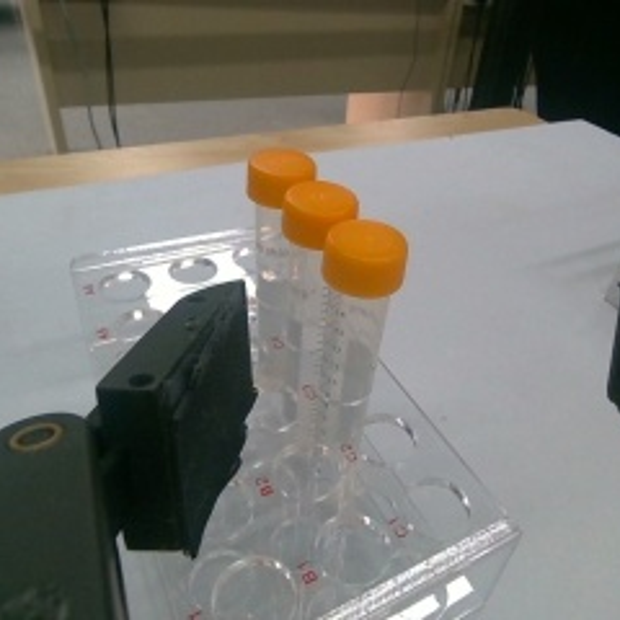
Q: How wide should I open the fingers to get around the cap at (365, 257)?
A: Around 2.0 centimeters
